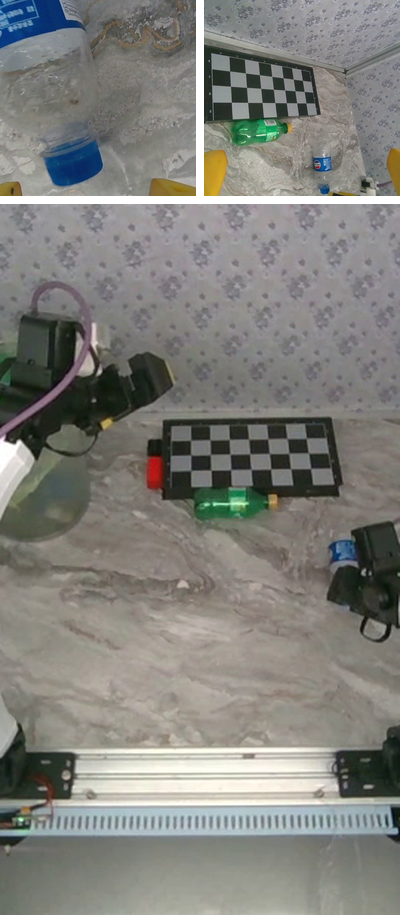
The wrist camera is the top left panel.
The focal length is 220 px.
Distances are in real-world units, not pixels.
spatial distance the spot at (41, 25) to the spot at (178, 5): 9 cm.
nearest to cam (the spot at (179, 4)|the spot at (41, 25)): The spot at (41, 25).
depth of the spot at (27, 114): 10 cm.
